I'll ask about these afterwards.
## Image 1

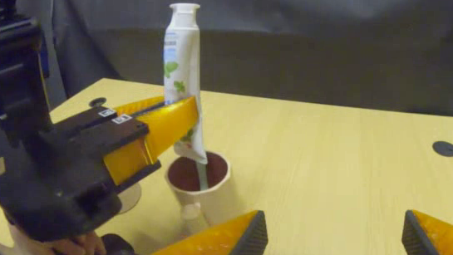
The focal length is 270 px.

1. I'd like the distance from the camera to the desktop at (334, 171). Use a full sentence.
From the lens, the desktop at (334, 171) is about 15.7 inches away.
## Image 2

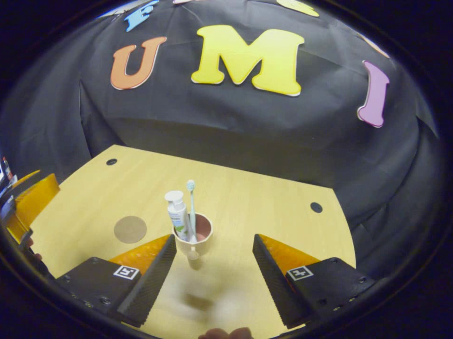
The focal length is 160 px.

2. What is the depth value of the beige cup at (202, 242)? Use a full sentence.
The camera is separated from the beige cup at (202, 242) by 9.4 inches.
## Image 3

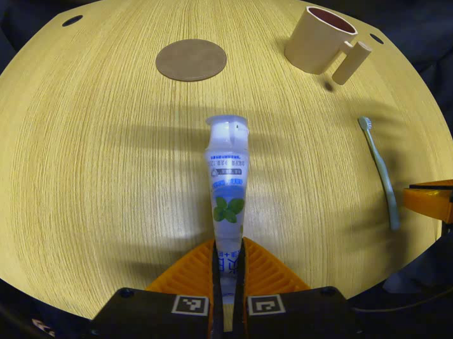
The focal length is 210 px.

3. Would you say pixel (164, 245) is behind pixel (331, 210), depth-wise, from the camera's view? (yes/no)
No
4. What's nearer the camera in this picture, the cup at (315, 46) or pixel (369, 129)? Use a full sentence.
Measured from the camera, the closer of the cup at (315, 46) and pixel (369, 129) is the cup at (315, 46).
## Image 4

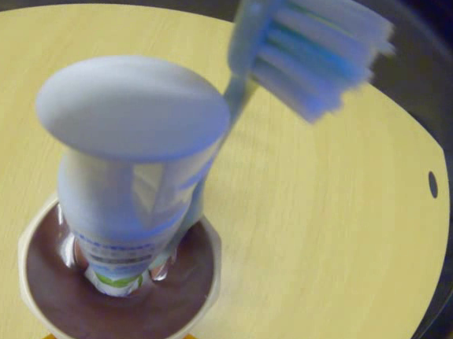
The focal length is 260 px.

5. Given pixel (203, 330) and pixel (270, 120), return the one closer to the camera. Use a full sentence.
Between pixel (203, 330) and pixel (270, 120), the lens is nearest to pixel (203, 330).
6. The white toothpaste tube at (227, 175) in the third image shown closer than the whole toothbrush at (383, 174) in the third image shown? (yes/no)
Yes
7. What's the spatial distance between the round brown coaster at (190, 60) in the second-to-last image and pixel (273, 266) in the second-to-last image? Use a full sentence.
The distance separating the round brown coaster at (190, 60) in the second-to-last image and pixel (273, 266) in the second-to-last image is roughly 10.3 inches.
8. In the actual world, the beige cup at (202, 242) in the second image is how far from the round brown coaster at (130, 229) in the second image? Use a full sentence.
The vector from the beige cup at (202, 242) in the second image to the round brown coaster at (130, 229) in the second image has a length of 8.5 inches.
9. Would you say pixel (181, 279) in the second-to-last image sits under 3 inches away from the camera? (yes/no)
No
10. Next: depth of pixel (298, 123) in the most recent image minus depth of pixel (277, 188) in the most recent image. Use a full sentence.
The depth offset of pixel (298, 123) in the most recent image relative to pixel (277, 188) in the most recent image is 1.6 inches.
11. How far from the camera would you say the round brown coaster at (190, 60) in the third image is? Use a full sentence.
The round brown coaster at (190, 60) in the third image is at a depth of 8.8 inches.
